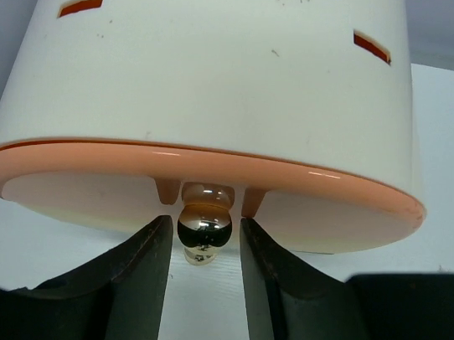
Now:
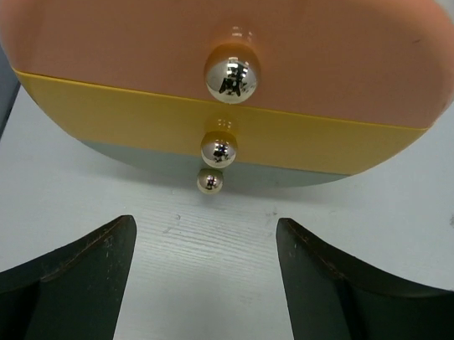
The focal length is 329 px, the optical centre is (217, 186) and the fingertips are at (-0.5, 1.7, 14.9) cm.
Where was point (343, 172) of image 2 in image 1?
[325, 252]
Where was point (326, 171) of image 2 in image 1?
[308, 251]
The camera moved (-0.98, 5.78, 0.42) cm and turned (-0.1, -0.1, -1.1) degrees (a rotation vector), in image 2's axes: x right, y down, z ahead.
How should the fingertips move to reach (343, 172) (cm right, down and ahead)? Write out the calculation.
Same point in image 1: (325, 252)
Lens distortion: small
Without the rotation = (325, 252) rotated by (0.1, 0.1, 1.1) degrees = (324, 254)
Shift in y = 254 - 172 = 82 px
Pixels from centre = 254 - 186 = 68 px
Depth = (focal length · move down - pixels from centre · move ahead) / shift = (329 · 5.78 - 68 · 0.42) / 82 = (1901.62 - 28.56) / 82 = 1873.06 / 82 = 22.8 cm
Right of the camera = (x - centre x) · depth / focal length = (343 - 217) · 22.8 / 329 = 8.7 cm
Down from the camera = (y - centre y) · depth / focal length = (172 - 186) · 22.8 / 329 = -1.0 cm
Offset = (right, down, depth) - fingertips = (8.7, -1.0, 22.8) - (-0.5, 1.7, 14.9) = (9.2, -2.7, 7.9) cm
If I closed now, would that point be between the fingertips? no
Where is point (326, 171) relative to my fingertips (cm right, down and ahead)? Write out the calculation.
Same point in image 1: (308, 251)
Lens distortion: small
Without the rotation = (308, 251) rotated by (0.1, 0.1, 1.1) degrees = (307, 252)
Shift in y = 252 - 171 = 81 px
Pixels from centre = 252 - 186 = 66 px
Depth = (focal length · move down - pixels from centre · move ahead) / shift = (329 · 5.78 - 66 · 0.42) / 81 = (1901.62 - 27.72) / 81 = 1873.9 / 81 = 23.1 cm
Right of the camera = (x - centre x) · depth / focal length = (326 - 217) · 23.1 / 329 = 7.7 cm
Down from the camera = (y - centre y) · depth / focal length = (171 - 186) · 23.1 / 329 = -1.1 cm
Offset = (right, down, depth) - fingertips = (7.7, -1.1, 23.1) - (-0.5, 1.7, 14.9) = (8.2, -2.8, 8.2) cm
If I closed now, would that point be between the fingertips? no
